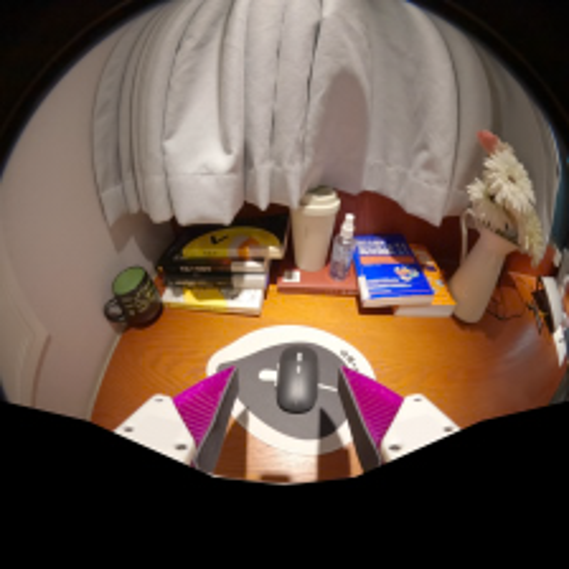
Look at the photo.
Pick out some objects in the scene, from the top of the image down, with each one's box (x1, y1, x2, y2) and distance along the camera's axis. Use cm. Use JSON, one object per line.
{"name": "white travel cup", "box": [292, 185, 340, 272], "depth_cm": 37.1}
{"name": "clear spray bottle", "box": [330, 213, 356, 279], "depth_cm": 39.0}
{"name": "yellow book", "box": [157, 213, 290, 267], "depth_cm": 43.2}
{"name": "blue book", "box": [353, 234, 434, 307], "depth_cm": 40.7}
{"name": "yellow book", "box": [394, 244, 455, 318], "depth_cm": 36.8}
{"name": "red book", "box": [277, 262, 358, 297], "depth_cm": 45.4}
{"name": "dark green mug", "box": [104, 267, 163, 328], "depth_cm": 33.7}
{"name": "yellow book", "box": [163, 284, 264, 315], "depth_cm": 40.8}
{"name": "gray mouse pad", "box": [218, 343, 345, 439], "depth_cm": 29.7}
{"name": "black computer mouse", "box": [277, 345, 318, 414], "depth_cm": 30.1}

